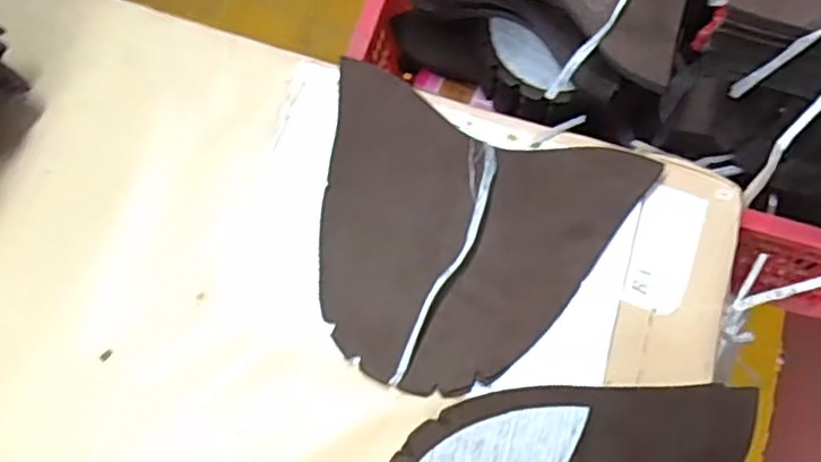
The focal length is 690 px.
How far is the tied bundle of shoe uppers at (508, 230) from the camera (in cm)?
53.8
